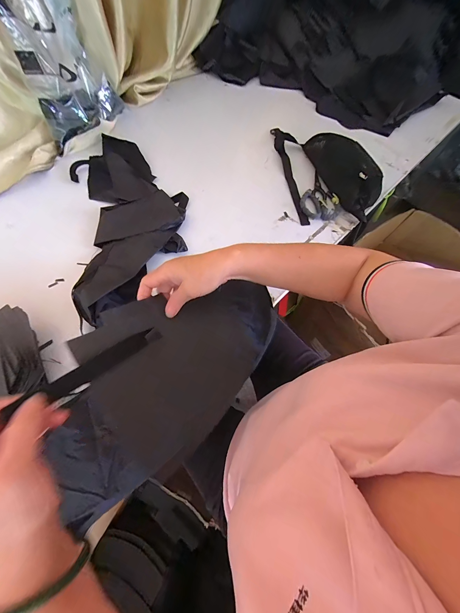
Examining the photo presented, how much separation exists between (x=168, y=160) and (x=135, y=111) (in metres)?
0.156

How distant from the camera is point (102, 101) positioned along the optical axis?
0.680 m

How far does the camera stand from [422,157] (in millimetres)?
769

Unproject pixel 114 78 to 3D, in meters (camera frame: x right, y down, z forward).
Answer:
(-0.333, -0.657, 0.690)

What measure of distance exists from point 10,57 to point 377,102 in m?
1.020

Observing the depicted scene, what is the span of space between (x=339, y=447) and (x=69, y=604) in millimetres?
270

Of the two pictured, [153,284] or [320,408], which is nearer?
[320,408]

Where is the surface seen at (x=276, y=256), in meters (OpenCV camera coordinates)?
(0.064, -0.068, 0.327)

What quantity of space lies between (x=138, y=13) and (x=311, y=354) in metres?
1.041

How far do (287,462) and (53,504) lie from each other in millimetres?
213

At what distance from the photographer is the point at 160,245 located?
1.826 feet

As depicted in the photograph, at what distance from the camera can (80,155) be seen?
0.674 metres

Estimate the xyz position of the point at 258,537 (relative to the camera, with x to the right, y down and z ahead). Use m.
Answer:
(0.025, 0.203, 0.210)

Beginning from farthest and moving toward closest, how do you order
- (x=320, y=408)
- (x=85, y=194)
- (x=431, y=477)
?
(x=85, y=194)
(x=320, y=408)
(x=431, y=477)

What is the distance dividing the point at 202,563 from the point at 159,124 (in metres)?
1.365

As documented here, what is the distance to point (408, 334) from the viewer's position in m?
0.248

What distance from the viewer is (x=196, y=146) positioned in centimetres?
86.2

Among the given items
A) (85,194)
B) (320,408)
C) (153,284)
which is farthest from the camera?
(85,194)

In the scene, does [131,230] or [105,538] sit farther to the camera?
[105,538]

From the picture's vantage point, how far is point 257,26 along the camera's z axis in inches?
33.89

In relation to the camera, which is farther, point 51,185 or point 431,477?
point 51,185

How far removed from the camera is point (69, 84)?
64.5 centimetres

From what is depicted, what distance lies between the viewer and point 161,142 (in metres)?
0.828
